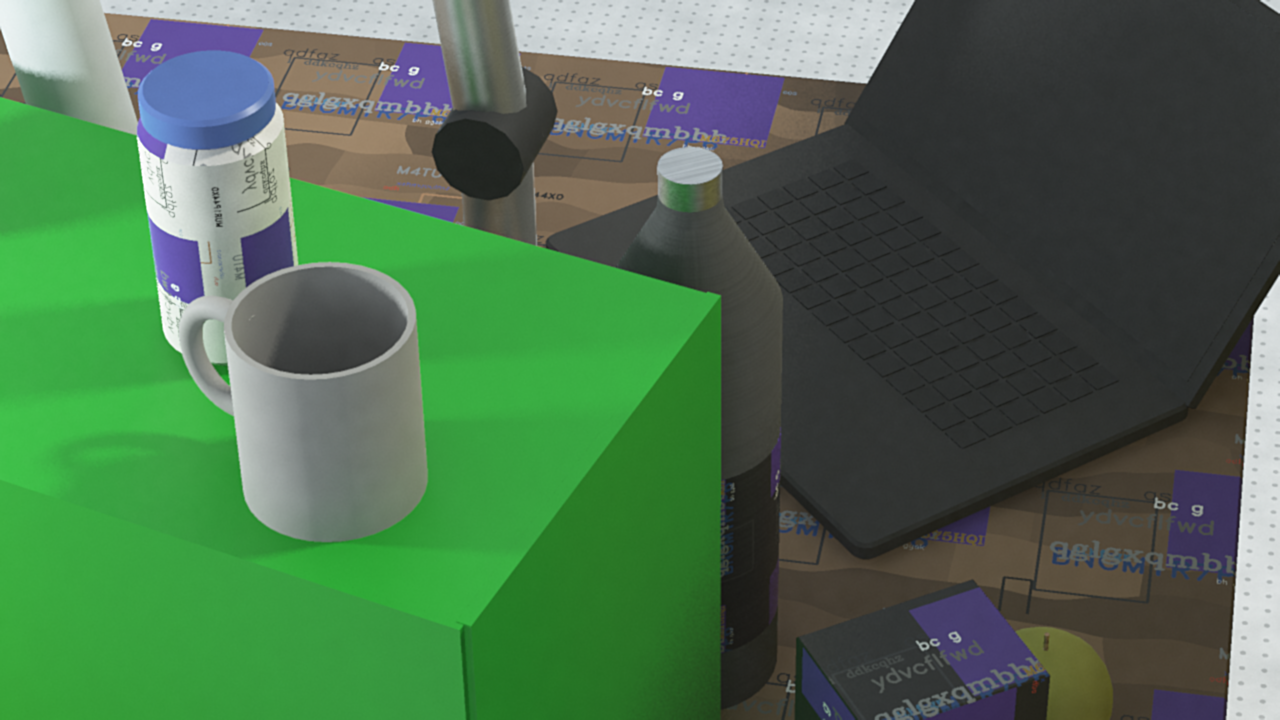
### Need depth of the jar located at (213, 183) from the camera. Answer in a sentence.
The jar located at (213, 183) is at a depth of 4.4 feet.

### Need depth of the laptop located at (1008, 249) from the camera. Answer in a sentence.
The laptop located at (1008, 249) is at a depth of 6.3 feet.

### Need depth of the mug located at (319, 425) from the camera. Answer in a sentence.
The mug located at (319, 425) is at a depth of 4.2 feet.

